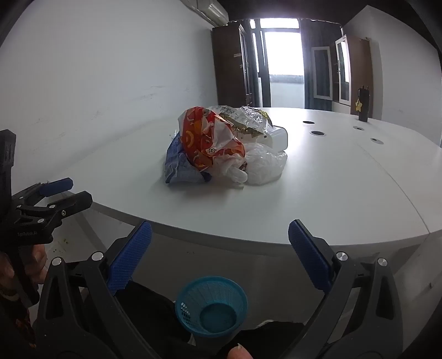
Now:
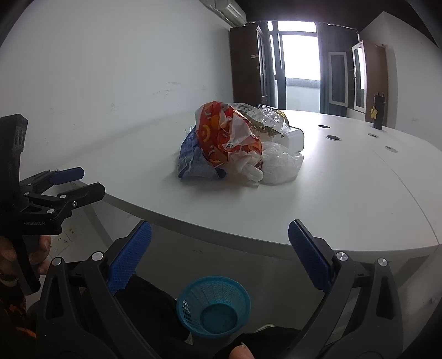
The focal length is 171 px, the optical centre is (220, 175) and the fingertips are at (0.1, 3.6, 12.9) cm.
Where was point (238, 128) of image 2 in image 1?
[220, 133]
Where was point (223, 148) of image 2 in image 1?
[207, 153]
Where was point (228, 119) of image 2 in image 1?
[210, 124]
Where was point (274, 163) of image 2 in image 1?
[257, 164]
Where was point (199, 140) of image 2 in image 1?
[183, 146]
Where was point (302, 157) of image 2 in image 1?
[285, 156]
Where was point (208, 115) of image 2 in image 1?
[190, 121]
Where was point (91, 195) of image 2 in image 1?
[79, 204]
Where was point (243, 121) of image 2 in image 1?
[225, 125]
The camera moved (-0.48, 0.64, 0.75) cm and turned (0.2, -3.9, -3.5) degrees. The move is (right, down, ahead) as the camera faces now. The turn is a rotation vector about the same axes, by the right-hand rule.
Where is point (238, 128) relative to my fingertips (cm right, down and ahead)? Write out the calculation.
In image 1: (220, 133)
Lens distortion: small
Without the rotation = (220, 133) rotated by (-0.2, 3.9, 3.5) degrees = (234, 134)
Shift in y = 134 - 128 = 6 px, too small to triangulate
Estimated depth ≈ 24.0 cm
Right of the camera ≈ 2.5 cm
Down from the camera ≈ -6.8 cm
From the fingertips = (right, down, depth) - fingertips = (2.5, -6.8, 24.0) - (0.1, 3.6, 12.9) = (2.4, -10.4, 11.1) cm
Between the fingers? no
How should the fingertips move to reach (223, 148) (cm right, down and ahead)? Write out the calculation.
In image 1: (207, 153)
Lens distortion: small
Without the rotation = (207, 153) rotated by (-0.2, 3.9, 3.5) degrees = (220, 153)
Shift in y = 153 - 148 = 5 px, too small to triangulate
Estimated depth ≈ 24.5 cm
Right of the camera = (x - centre x) × depth / focal length = (223 - 220) × 24.5 / 171 = 0.4 cm
Down from the camera = (y - centre y) × depth / focal length = (148 - 175) × 24.5 / 171 = -3.9 cm
From the fingertips = (right, down, depth) - fingertips = (0.4, -3.9, 24.5) - (0.1, 3.6, 12.9) = (0.3, -7.5, 11.6) cm
Between the fingers? no
